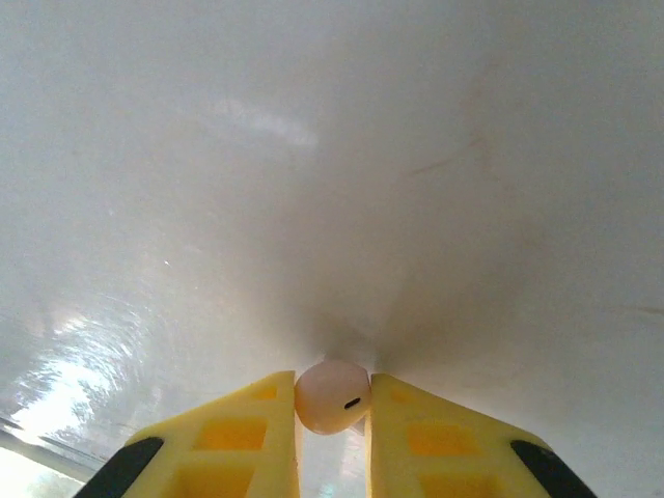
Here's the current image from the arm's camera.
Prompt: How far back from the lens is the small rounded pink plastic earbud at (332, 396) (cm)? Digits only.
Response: 7.9

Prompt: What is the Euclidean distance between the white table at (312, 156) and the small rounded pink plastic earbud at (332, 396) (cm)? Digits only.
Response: 4.6

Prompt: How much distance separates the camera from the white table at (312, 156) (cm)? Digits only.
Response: 6.2

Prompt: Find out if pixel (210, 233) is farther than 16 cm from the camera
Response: No.

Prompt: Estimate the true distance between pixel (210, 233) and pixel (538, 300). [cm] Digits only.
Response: 6.0

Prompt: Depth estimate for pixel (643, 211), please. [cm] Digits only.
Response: 5.3

